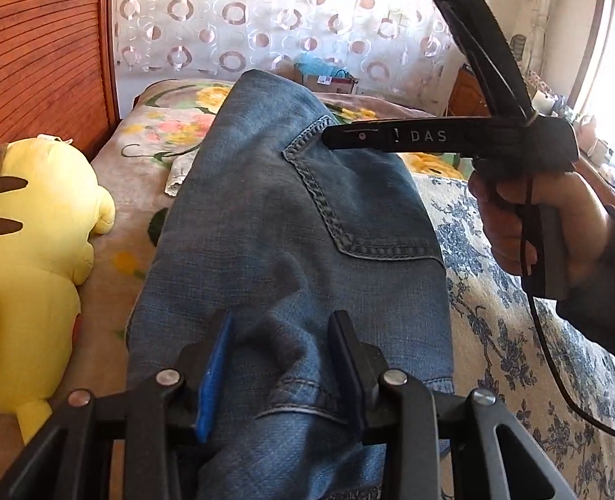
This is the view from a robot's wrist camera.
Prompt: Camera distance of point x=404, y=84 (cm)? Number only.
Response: 179.0

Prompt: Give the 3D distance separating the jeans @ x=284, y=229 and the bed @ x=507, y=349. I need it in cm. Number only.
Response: 18.8

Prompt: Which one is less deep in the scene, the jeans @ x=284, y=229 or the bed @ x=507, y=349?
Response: jeans

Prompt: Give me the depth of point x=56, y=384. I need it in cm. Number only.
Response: 25.0

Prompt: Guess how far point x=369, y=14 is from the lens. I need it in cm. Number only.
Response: 144.0

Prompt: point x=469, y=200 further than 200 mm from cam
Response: Yep.

